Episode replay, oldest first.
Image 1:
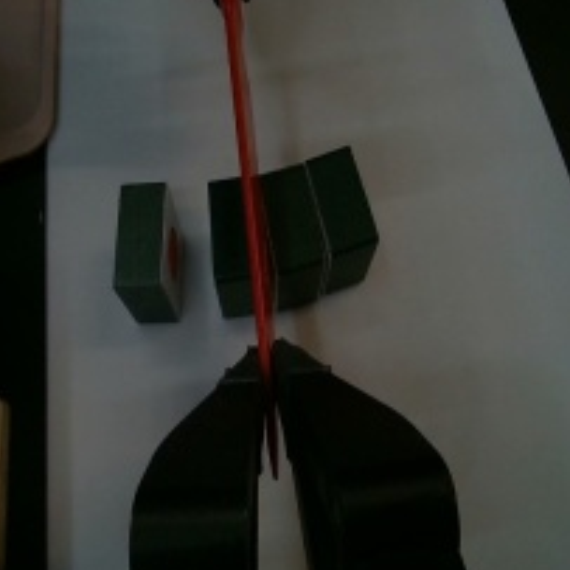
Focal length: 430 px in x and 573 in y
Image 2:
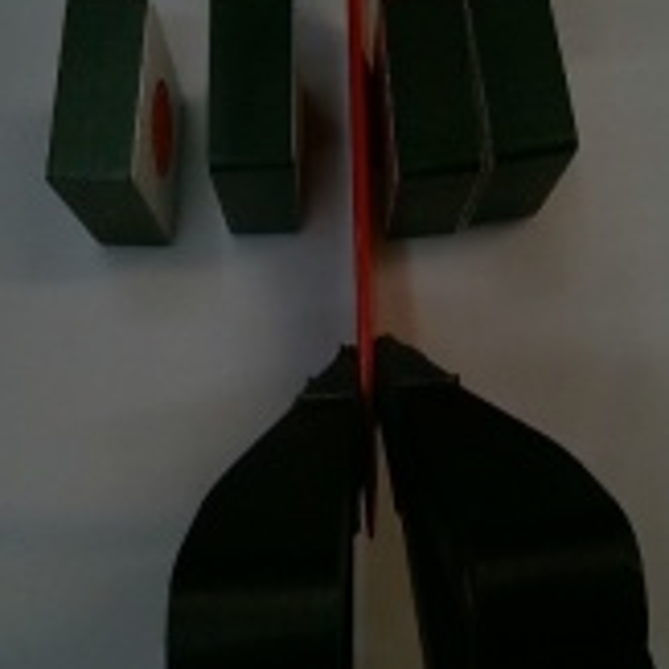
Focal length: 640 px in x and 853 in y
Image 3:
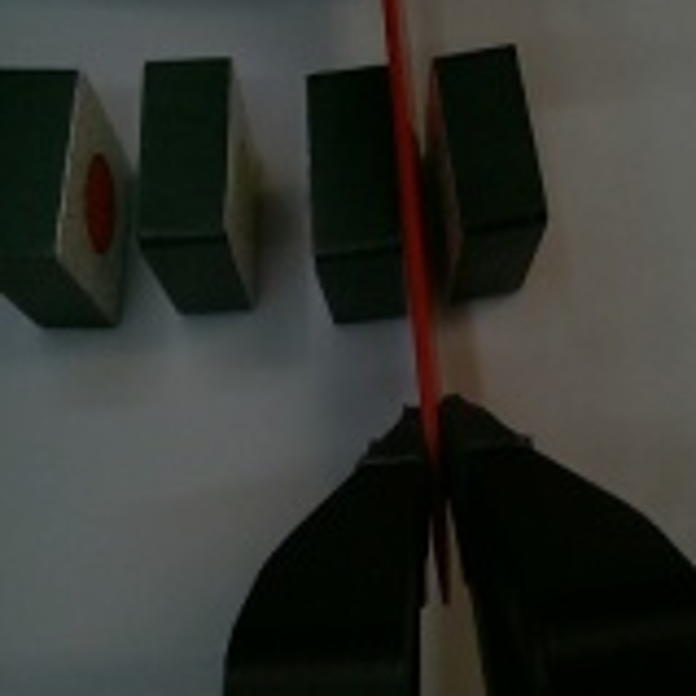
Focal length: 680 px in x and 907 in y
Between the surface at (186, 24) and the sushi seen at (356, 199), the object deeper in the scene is the surface at (186, 24).
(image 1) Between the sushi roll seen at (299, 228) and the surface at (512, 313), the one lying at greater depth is the surface at (512, 313).
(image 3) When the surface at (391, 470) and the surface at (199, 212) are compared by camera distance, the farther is the surface at (199, 212).
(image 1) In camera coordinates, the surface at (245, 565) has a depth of 7.0 centimeters.
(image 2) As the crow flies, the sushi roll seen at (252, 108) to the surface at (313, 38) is 5.4 centimeters.
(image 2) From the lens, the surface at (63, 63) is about 15.2 centimeters away.
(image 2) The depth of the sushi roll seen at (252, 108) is 15.0 centimeters.
